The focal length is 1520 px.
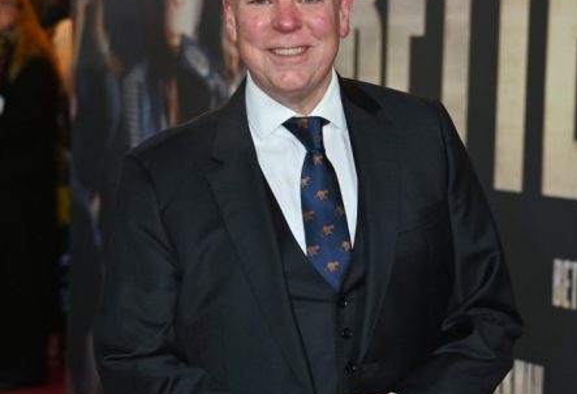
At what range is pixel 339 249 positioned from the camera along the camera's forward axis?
211 cm

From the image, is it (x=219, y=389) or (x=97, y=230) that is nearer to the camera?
(x=219, y=389)

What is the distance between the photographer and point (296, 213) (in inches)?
84.2

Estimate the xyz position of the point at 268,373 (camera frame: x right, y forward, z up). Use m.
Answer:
(-0.03, 2.07, -0.24)

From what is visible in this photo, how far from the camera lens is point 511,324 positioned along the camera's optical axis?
2210 mm

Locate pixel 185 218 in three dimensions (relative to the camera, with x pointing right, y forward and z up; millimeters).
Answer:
(-141, 2093, -30)

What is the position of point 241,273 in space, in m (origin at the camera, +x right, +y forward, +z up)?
(-0.06, 2.07, -0.10)

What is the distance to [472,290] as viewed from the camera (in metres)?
2.19

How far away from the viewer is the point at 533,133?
3.93m

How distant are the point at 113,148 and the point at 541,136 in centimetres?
249

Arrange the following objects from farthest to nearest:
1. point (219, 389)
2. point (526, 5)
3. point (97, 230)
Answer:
point (97, 230) → point (526, 5) → point (219, 389)

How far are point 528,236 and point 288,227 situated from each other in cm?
194

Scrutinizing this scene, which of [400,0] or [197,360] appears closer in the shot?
[197,360]

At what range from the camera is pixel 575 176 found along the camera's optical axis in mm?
3801

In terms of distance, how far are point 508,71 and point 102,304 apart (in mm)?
2079

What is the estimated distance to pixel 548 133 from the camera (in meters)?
3.88

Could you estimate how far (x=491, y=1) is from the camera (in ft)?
13.3

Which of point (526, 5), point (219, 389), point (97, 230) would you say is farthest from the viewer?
point (97, 230)

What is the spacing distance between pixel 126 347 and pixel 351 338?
0.31 metres

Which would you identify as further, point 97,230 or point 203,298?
point 97,230

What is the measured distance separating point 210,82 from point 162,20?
1.49ft

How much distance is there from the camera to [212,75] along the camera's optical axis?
5.38m

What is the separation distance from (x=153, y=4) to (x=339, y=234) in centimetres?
378
